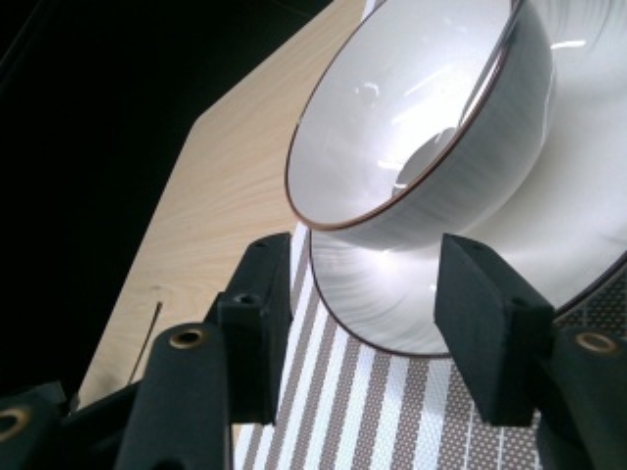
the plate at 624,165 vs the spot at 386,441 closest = the plate at 624,165
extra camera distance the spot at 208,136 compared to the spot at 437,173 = 0.550 meters
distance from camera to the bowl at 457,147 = 0.116 meters
